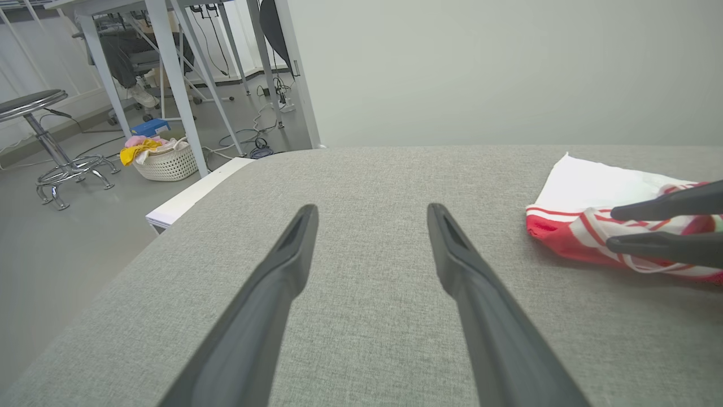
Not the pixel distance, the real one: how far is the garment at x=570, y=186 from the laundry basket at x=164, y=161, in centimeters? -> about 138.0 centimeters
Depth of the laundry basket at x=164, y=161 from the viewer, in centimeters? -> about 115.7 centimeters
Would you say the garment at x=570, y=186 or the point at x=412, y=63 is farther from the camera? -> the point at x=412, y=63
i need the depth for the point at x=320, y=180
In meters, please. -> about 0.359 meters
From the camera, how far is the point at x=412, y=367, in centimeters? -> about 16.5 centimeters
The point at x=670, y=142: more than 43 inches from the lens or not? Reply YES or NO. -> NO
